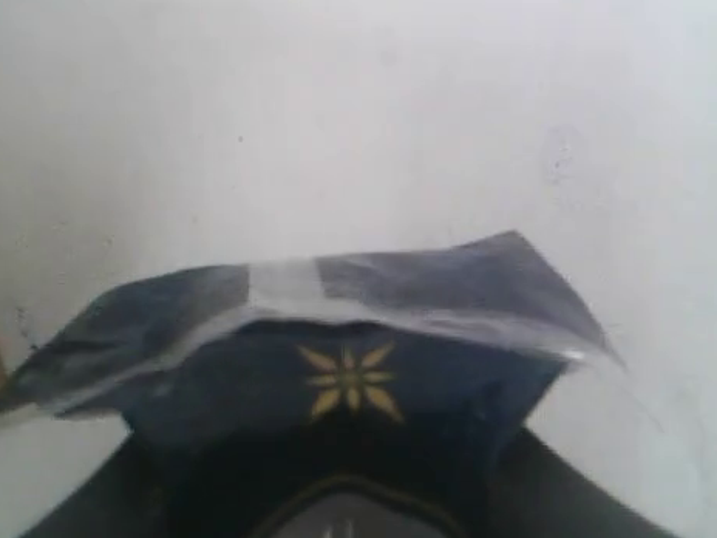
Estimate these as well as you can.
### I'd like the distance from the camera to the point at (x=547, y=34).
approximately 0.231 meters

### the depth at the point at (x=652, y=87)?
approximately 0.235 meters

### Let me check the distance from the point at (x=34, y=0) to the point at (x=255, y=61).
approximately 0.065 meters

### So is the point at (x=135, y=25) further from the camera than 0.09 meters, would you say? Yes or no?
yes

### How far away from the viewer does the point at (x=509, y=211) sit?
approximately 0.228 meters

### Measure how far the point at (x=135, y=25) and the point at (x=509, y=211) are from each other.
approximately 0.122 meters

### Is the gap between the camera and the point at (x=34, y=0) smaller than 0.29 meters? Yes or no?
yes

